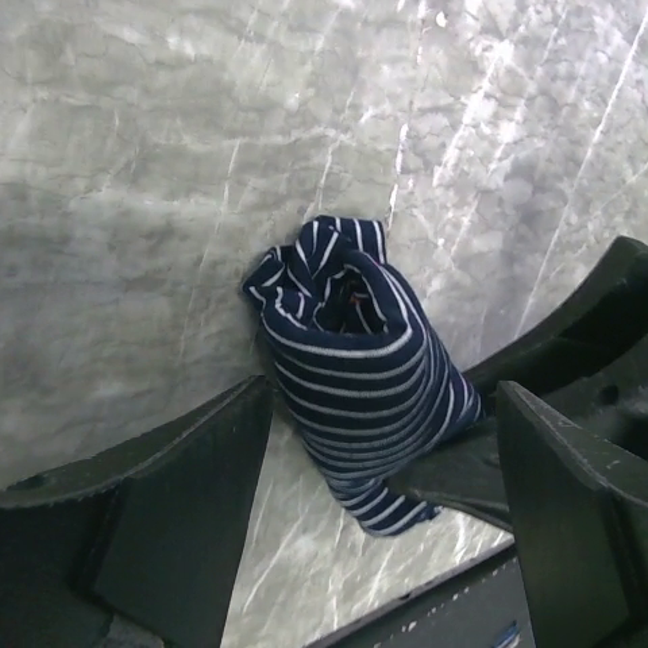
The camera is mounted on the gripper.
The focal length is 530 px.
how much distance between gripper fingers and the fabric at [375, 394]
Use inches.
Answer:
0.1 inches
